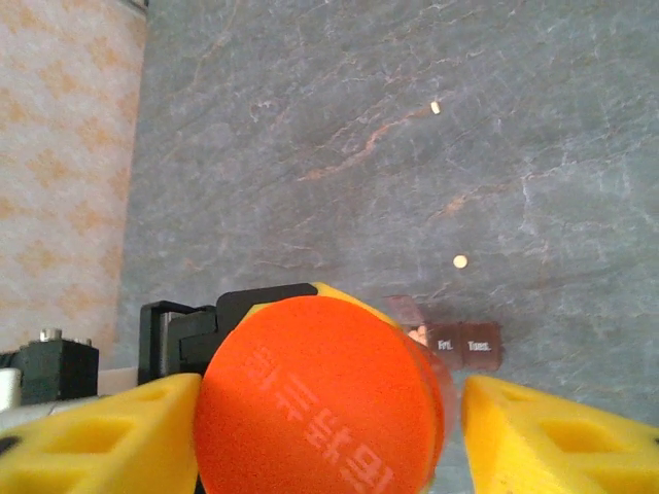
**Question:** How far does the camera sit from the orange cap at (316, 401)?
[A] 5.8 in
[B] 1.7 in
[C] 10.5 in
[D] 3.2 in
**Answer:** [D]

